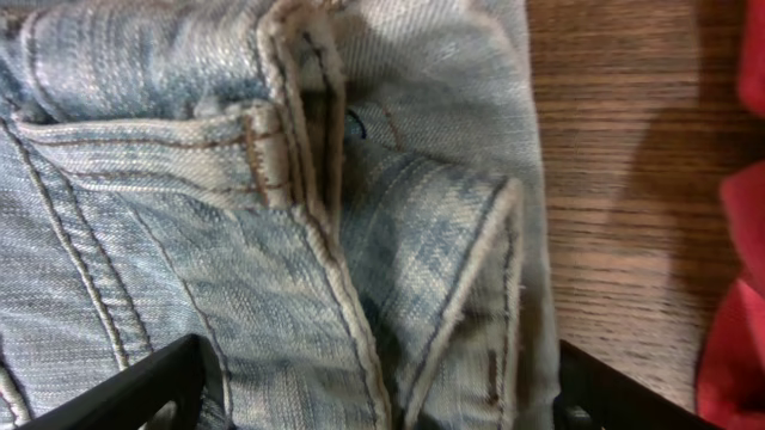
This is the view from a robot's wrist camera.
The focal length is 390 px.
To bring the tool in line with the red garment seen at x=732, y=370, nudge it right.
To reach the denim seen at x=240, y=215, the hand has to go left.
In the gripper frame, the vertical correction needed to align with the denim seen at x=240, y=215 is 42 millimeters up.
